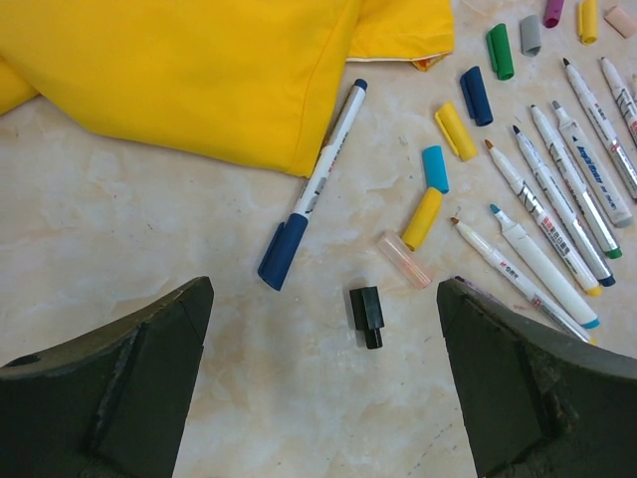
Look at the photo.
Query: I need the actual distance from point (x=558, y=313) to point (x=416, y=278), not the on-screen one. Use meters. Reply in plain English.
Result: The distance is about 0.108 m.
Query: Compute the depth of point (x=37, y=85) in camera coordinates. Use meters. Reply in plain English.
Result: It's 0.171 m away.
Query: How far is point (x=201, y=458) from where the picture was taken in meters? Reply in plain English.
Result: That's 0.182 m.
